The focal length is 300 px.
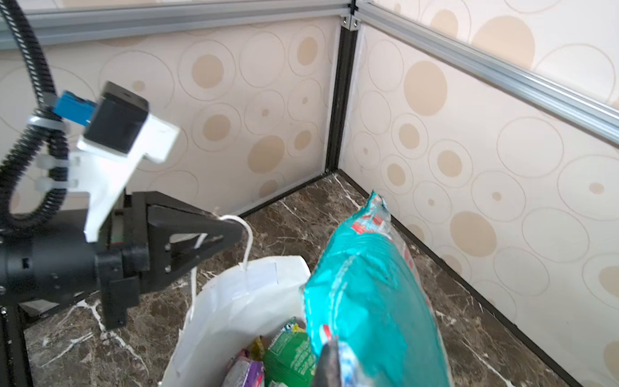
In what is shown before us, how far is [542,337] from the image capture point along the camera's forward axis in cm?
58.5

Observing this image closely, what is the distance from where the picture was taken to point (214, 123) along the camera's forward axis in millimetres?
632

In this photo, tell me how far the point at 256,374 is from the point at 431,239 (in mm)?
550

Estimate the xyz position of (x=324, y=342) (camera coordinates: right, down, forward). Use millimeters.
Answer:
(5, 39, 86)

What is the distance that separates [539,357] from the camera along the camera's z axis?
0.56 meters

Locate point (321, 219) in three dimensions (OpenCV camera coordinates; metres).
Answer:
(0.035, 0.060, 0.766)

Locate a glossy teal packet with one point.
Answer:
[378, 306]

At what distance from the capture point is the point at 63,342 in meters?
0.56

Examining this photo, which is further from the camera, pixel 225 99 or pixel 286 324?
pixel 225 99

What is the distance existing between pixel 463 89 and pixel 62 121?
568 millimetres

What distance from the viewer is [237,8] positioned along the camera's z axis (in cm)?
50.2

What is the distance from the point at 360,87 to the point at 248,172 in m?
0.34

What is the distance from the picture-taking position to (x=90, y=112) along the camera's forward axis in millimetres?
197

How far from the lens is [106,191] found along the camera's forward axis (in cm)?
21.6

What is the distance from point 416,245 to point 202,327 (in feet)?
1.75

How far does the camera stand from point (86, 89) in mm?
475

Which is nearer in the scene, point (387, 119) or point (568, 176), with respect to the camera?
point (568, 176)

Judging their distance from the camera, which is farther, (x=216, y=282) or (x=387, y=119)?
(x=387, y=119)
